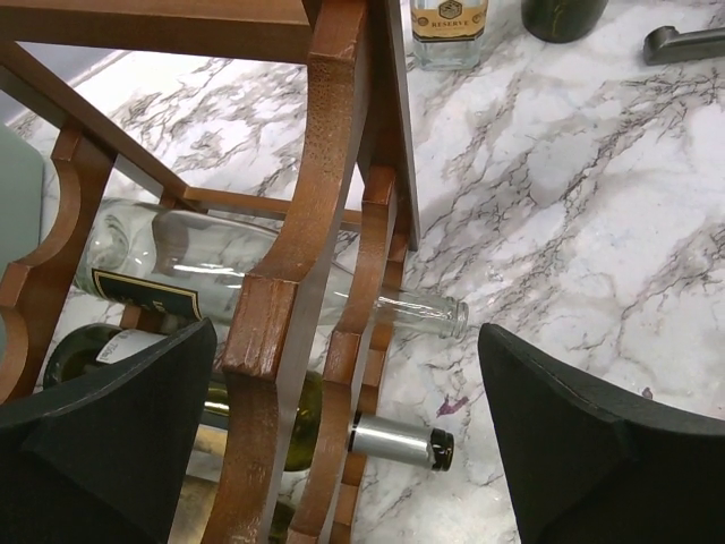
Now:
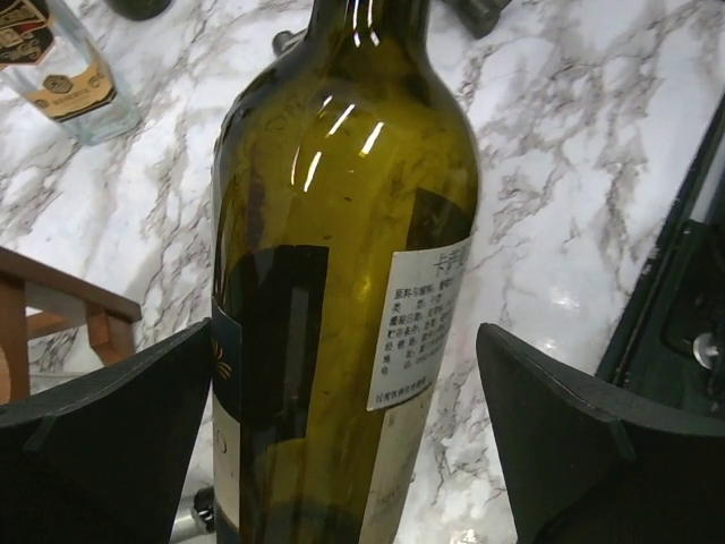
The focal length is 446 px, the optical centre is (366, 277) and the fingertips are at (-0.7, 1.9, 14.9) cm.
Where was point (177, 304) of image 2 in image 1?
[454, 251]
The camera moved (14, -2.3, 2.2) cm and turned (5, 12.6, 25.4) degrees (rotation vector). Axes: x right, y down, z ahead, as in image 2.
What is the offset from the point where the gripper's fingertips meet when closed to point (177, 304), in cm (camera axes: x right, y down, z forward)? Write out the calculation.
Same point in image 1: (454, 251)
Lens distortion: small
With the camera's turn undone = (454, 251) rotated by (-5, -12.6, -25.4) degrees = (347, 276)
Shift in x = 347 - 177 = 170 px
Pixels from centre = 347 - 366 = -19 px
Depth = (focal length * move right - pixels from centre * move ahead) / shift = (446 * 14 - (-19) * 2.2) / 170 = (6244 - (-41.8)) / 170 = 6285.8 / 170 = 37.0 cm
Right of the camera ≈ -15.8 cm
Down from the camera ≈ 2.2 cm
From the fingertips = (right, down, depth) - fingertips = (-15.8, 2.2, 37.0) - (-0.7, 1.9, 14.9) = (-15.1, 0.3, 22.1) cm
Between the fingers? no
